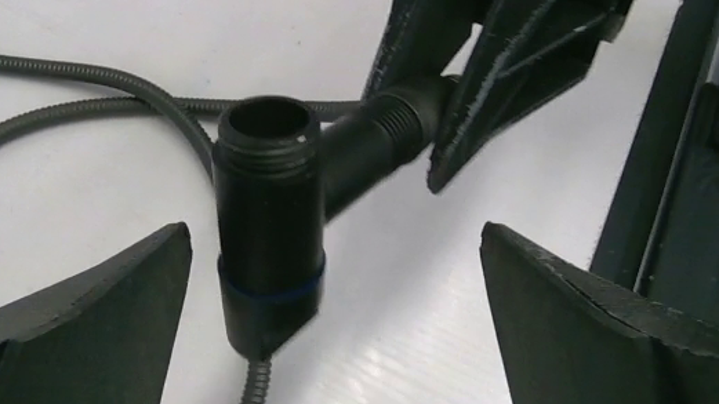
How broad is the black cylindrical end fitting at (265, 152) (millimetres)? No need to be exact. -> 21
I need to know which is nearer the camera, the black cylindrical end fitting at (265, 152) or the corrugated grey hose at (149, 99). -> black cylindrical end fitting
